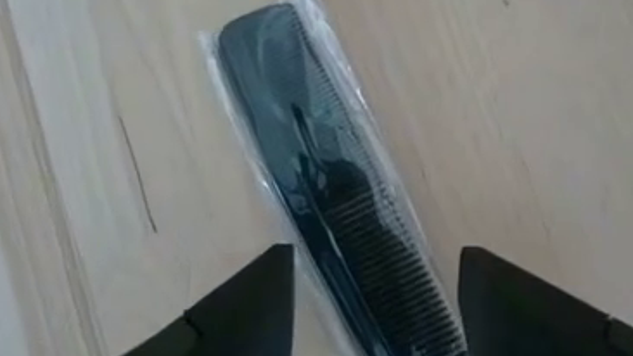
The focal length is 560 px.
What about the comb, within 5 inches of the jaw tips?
Yep.
